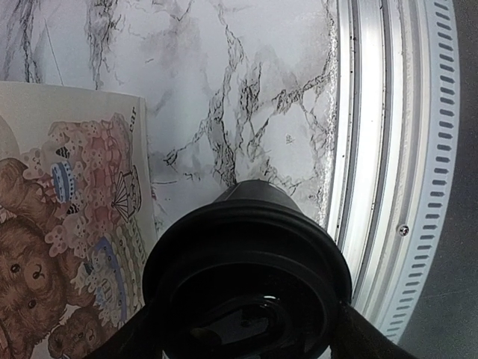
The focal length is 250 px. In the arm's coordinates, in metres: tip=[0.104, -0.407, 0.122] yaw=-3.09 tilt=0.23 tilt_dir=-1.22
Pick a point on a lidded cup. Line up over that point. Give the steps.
Lidded cup: pixel (246, 277)
Where the gripper would land: (246, 316)
Offset right in the image: about 0.001 m
Offset up in the image: about 0.027 m
Image right, in the arm's axes = (cos(yaw), sin(yaw)) = (cos(-3.09), sin(-3.09)) = (-0.999, -0.052)
Image up, in the arm's axes = (-sin(yaw), cos(yaw)) = (0.052, -0.999)
Move = offset right * image right + offset up * image up = 0.001 * (-0.999, -0.052) + 0.027 * (0.052, -0.999) = (0.000, -0.027) m
Target = tip + move = (0.104, -0.407) + (0.000, -0.027) = (0.104, -0.434) m
Length of the move = sqrt(0.000^2 + (-0.027)^2) = 0.027 m
Already lined up (within 0.02 m)? 0.027 >= 0.02, so no
